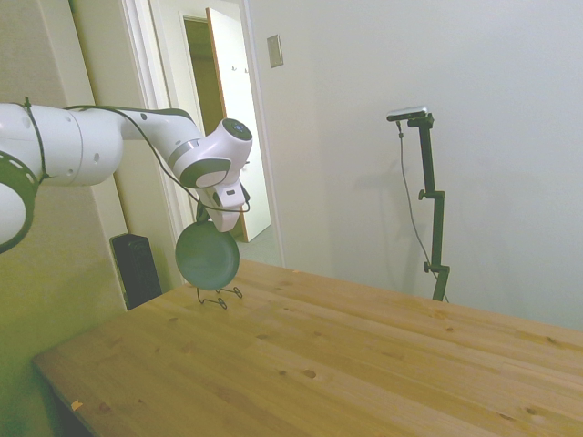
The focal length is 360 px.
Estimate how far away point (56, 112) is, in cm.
47.1
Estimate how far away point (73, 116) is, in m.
0.49
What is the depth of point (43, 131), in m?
0.45
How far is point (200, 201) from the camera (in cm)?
92.1
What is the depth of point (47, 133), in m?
0.45
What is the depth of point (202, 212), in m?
0.93
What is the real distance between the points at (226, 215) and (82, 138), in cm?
38.1
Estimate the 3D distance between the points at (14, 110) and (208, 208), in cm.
48.2
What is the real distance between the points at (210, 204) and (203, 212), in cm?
6.7
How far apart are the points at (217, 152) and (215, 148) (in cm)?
0.8
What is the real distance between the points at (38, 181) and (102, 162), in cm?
8.1
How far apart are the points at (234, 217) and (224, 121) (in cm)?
22.7
